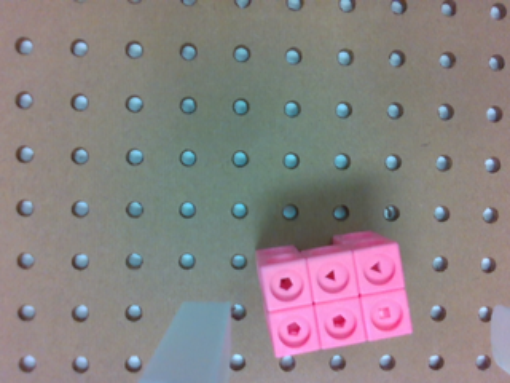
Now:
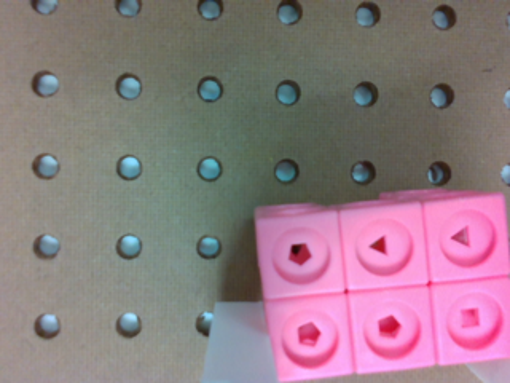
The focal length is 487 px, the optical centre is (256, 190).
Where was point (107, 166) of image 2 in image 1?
[173, 209]
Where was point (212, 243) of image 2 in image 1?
[241, 259]
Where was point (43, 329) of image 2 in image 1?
[131, 315]
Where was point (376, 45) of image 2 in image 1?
[349, 129]
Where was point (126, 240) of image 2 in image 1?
[185, 256]
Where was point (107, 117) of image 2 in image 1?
[174, 177]
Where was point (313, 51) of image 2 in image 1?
[307, 134]
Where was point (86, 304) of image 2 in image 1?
[159, 298]
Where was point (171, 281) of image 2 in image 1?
[214, 284]
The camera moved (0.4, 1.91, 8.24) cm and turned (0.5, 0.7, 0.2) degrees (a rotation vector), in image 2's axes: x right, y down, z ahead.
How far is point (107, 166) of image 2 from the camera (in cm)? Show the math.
Match in image 1: (173, 209)
Lens distortion: small
Without the rotation = (173, 209) rotated by (-0.5, -0.7, -0.2) degrees = (167, 214)
Shift in x = 167 - 107 = 60 px
Pixels from centre = 167 - 256 = -89 px
Depth = (focal length × move right - pixels from centre × move ahead) / shift = (487 × 0.4 - (-89) × 8.24) / 60 = (194.8 - (-733.36)) / 60 = 928.16 / 60 = 15.5 cm
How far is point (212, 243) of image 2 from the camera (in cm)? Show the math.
Match in image 1: (241, 259)
Lens distortion: small
Without the rotation = (241, 259) rotated by (-0.5, -0.7, -0.2) degrees = (235, 263)
Shift in x = 235 - 212 = 23 px
Pixels from centre = 235 - 256 = -21 px
Depth = (focal length × move right - pixels from centre × move ahead) / shift = (487 × 0.4 - (-21) × 8.24) / 23 = (194.8 - (-173.04)) / 23 = 367.84 / 23 = 16.0 cm
